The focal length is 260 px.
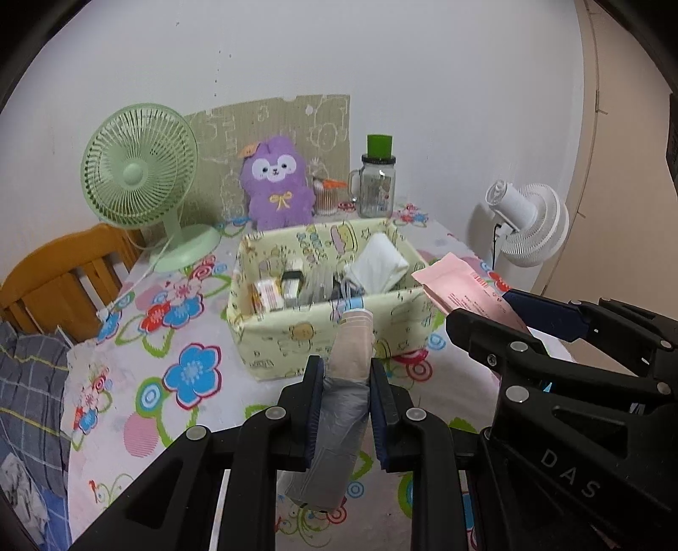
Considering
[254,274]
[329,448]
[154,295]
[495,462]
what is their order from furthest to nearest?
[154,295]
[254,274]
[329,448]
[495,462]

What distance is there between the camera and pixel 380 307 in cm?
21.6

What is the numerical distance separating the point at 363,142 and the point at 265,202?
292 mm

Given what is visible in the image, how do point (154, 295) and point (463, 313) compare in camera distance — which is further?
point (154, 295)

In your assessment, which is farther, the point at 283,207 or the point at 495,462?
the point at 283,207

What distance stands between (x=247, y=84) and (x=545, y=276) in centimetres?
145.0

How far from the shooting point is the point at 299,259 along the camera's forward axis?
0.331 m

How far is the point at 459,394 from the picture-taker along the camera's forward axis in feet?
0.794

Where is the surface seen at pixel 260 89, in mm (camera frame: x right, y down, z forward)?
(-174, -442, 407)

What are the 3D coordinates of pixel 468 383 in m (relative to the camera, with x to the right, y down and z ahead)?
(0.139, 0.095, 0.251)

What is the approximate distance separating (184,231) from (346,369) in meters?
0.555

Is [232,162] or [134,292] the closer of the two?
[134,292]

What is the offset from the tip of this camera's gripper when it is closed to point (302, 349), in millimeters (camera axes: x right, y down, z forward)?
(-35, 12, 99)

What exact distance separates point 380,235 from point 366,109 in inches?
16.23

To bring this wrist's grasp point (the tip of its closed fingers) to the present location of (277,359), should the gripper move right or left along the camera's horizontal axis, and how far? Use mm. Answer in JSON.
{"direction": "left", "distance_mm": 59}

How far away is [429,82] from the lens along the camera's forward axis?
1.544 ft

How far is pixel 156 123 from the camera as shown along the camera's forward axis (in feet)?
0.795

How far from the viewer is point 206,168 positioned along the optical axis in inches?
19.01

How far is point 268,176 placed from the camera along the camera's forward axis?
1.496 ft

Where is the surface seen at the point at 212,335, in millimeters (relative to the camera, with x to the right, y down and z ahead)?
(-168, 51, 308)

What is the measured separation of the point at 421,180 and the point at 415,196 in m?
0.051

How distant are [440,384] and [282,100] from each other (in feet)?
1.966

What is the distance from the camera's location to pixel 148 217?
0.332m

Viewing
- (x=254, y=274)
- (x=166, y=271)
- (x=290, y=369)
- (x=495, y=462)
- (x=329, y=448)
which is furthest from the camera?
(x=166, y=271)

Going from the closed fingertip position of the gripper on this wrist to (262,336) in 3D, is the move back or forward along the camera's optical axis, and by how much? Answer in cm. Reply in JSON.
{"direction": "forward", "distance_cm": 7.4}

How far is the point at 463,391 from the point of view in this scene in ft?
0.799

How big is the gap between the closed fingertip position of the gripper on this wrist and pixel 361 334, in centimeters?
1.8
